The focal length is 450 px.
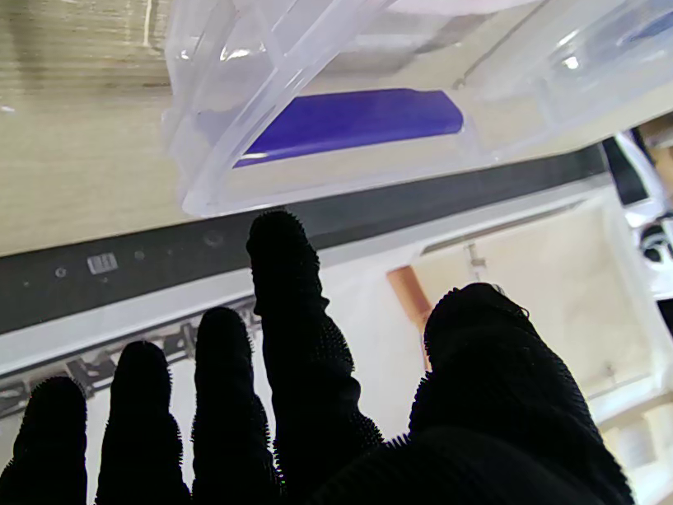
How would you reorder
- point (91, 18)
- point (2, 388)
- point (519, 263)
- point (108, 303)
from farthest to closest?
1. point (519, 263)
2. point (108, 303)
3. point (2, 388)
4. point (91, 18)

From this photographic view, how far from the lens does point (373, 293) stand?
623mm

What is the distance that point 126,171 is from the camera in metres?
0.277

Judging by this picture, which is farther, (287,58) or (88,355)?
(88,355)

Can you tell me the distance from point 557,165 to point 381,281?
18.07 inches

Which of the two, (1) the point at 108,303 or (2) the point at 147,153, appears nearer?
(2) the point at 147,153

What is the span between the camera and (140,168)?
0.280 meters

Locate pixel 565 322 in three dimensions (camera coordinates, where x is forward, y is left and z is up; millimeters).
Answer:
(825, -373, -117)

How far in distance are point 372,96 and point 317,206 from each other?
0.358 meters

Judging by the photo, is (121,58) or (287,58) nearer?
(287,58)

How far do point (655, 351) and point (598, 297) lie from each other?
161 mm

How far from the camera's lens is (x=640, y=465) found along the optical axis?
867 mm

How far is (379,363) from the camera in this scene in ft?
1.953

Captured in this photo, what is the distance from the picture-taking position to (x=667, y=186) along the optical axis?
4.546 feet

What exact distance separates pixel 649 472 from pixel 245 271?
2.691 feet

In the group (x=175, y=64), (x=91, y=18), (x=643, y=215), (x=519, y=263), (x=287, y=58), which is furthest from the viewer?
(x=643, y=215)

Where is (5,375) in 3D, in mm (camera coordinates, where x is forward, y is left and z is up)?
(333, 275, -103)

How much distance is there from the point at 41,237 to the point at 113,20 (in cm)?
27.1

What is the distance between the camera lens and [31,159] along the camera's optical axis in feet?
0.703

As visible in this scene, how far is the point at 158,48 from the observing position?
16.9 cm

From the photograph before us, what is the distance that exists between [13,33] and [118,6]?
0.117ft

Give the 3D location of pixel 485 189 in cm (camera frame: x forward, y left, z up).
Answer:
(79.7, -23.9, 10.4)

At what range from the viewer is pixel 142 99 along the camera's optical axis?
0.200 m
